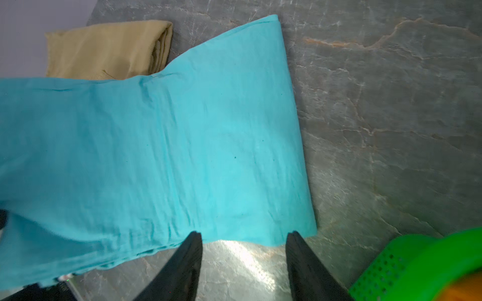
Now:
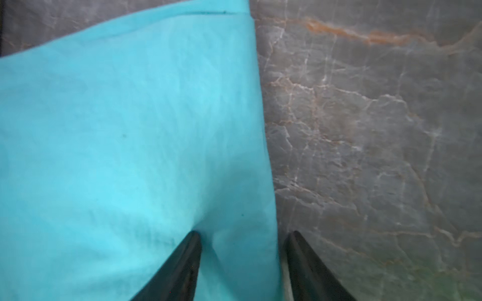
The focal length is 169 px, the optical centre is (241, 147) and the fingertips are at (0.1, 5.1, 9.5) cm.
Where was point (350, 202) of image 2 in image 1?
[321, 116]
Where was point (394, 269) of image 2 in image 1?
[341, 146]
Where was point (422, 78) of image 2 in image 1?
[356, 61]
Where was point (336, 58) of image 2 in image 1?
[317, 53]
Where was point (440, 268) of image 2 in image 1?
[363, 146]
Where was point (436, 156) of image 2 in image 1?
[362, 94]
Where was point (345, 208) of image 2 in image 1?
[319, 119]
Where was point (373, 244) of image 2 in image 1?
[331, 135]
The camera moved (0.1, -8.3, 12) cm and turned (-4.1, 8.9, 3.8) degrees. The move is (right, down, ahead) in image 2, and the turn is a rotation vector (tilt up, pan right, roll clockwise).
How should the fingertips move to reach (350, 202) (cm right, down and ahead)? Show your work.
In image 1: (321, 116)
Lens distortion: small, but non-square pixels can throw off triangulation
Depth ≈ 9.3 cm
Right of the camera ≈ 6.0 cm
Down from the camera ≈ 2.8 cm
From the fingertips = (right, down, depth) - fingertips = (6.0, 2.8, 9.3) - (0.1, 5.1, 9.5) = (5.9, -2.3, -0.2) cm
Between the fingers? no
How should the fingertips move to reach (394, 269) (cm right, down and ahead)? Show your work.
In image 1: (341, 146)
Lens distortion: small
Corrected for the turn = (341, 146) rotated by (4.1, -8.9, -3.8) degrees = (308, 129)
Parallax in y = 129 - 269 = -140 px
Pixels from centre = 129 - 147 = -18 px
Depth = (focal length * move down - pixels from centre * move ahead) / parallax = (169 * (-8.3) - (-18) * 12) / (-140) = (-1402.7 - (-216)) / (-140) = -1186.7 / (-140) = 8.5 cm
Right of the camera ≈ 7.7 cm
Down from the camera ≈ 5.7 cm
From the fingertips = (right, down, depth) - fingertips = (7.7, 5.7, 8.5) - (0.1, 5.1, 9.5) = (7.6, 0.6, -1.0) cm
Between the fingers? no
